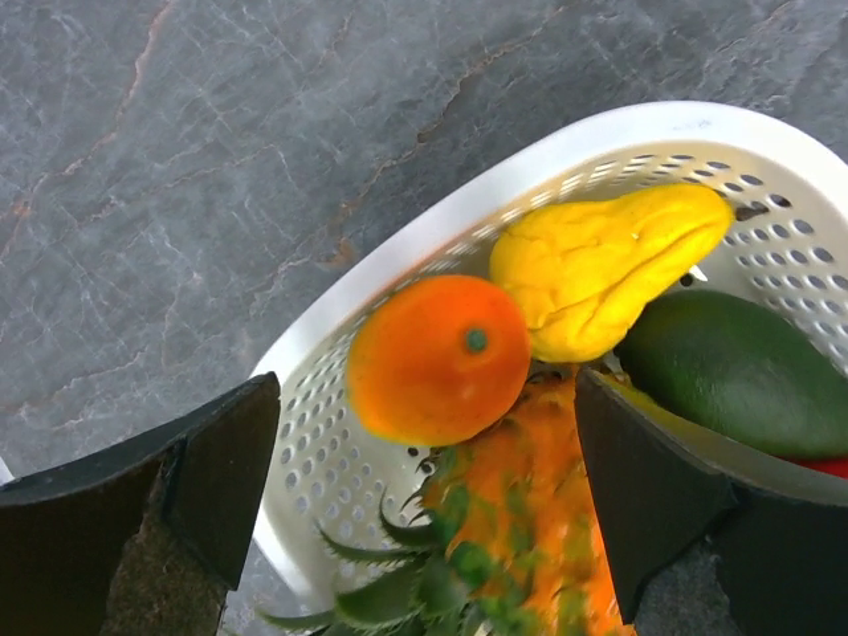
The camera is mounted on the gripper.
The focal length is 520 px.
How far left/right must the TCP travel to sit in line with the smooth orange round fruit located at column 437, row 358? Use centimetres.
=> 0.4 cm to the right
How big is the gap between the gripper tips and the knobbly yellow pear-shaped fruit located at column 596, row 265?
a. 3.1 cm
b. 4.9 cm
c. 8.0 cm
=> c. 8.0 cm
How much reach is still needed along the approach axis to get level with the dark green oval fruit located at column 729, row 371?
a. 2.6 cm
b. 1.5 cm
=> a. 2.6 cm
Side of the dark green oval fruit located at column 729, row 371 with respect to the end effector: left or right?
a. left
b. right
=> b. right
